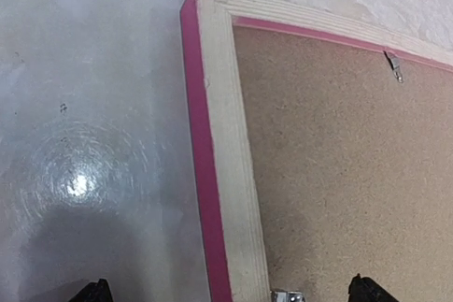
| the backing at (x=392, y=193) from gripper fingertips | 10.1 centimetres |
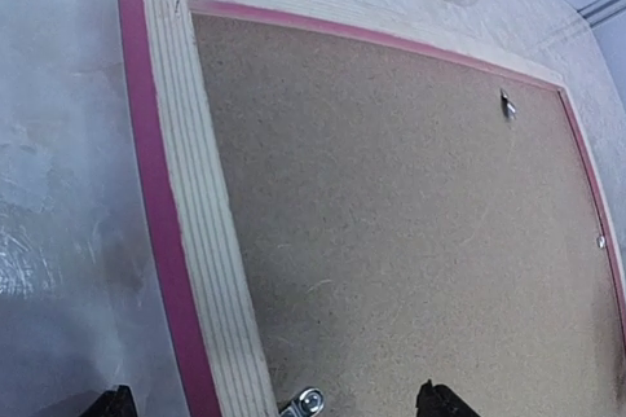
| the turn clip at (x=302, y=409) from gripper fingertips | 2.4 centimetres |
